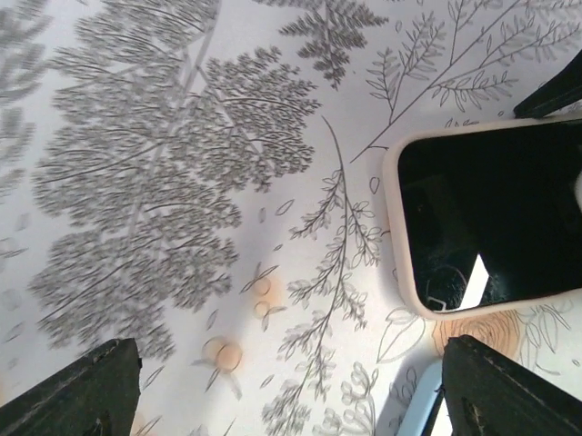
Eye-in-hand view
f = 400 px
> How far into the scene is the spot at pixel (360, 218), counting from the camera? Answer in cm.
16.4 cm
> What's the distance from my viewpoint to the spot at pixel (482, 236)? Answer in cm.
16.2 cm
> please estimate depth for the spot at pixel (484, 73)
Answer in cm.
17.6 cm
> What distance separates the spot at pixel (266, 35) from the camera? Answer in cm.
16.4 cm
> The spot at pixel (484, 73) and the spot at pixel (266, 35): distance? Answer in cm.
9.8 cm
